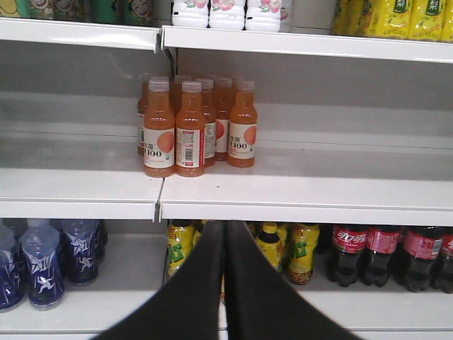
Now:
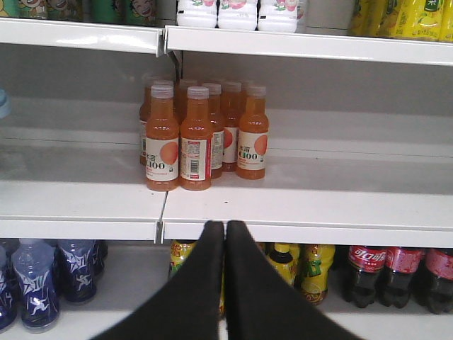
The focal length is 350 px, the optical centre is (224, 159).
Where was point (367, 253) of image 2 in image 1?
[349, 235]
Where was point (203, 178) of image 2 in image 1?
[197, 165]
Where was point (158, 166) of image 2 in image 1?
[155, 154]
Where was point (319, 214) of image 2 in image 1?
[302, 197]
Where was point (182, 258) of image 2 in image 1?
[178, 240]
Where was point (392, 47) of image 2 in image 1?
[363, 45]
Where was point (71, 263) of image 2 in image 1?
[75, 246]
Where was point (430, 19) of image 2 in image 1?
[399, 20]
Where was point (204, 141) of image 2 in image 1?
[198, 131]
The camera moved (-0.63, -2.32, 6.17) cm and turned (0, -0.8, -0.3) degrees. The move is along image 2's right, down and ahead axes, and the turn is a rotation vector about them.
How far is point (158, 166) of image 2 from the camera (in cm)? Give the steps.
In image 1: (155, 154)
Lens distortion: small
Without the rotation = (155, 154) rotated by (0, 0.8, 0.3) degrees = (160, 154)
Parallax in y = 154 - 166 = -12 px
Pixels from centre = 154 - 159 = -5 px
Depth = (focal length * move down - pixels from centre * move ahead) / parallax = (350 * (-2.32) - (-5) * 6.17) / (-12) = (-812 - (-30.85)) / (-12) = -781.15 / (-12) = 65.1 cm
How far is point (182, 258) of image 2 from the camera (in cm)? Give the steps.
In image 1: (178, 240)
Lens distortion: small
Without the rotation = (178, 240) rotated by (0, 0.8, 0.3) degrees = (183, 240)
Parallax in y = 240 - 258 = -18 px
Pixels from centre = 240 - 159 = 81 px
Depth = (focal length * move down - pixels from centre * move ahead) / parallax = (350 * (-2.32) - 81 * 6.17) / (-18) = (-812 - 499.77) / (-18) = -1311.77 / (-18) = 72.9 cm
